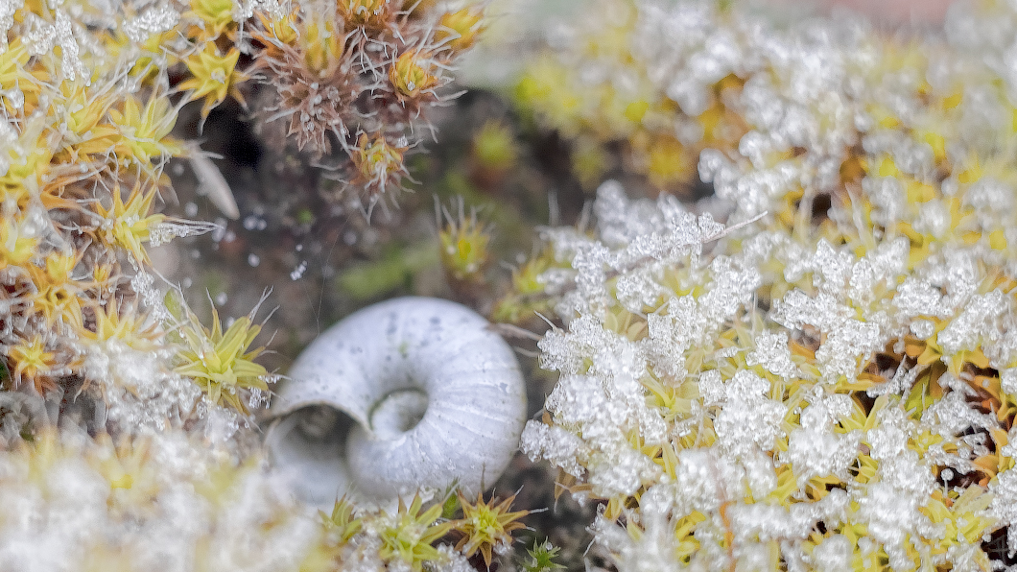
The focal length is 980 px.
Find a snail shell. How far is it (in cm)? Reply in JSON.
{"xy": [399, 405], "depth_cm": 6.4}
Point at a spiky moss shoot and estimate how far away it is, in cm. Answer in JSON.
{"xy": [218, 355], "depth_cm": 5.4}
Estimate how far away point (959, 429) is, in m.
0.05
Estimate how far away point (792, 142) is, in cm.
6.3
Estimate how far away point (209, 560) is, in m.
0.05
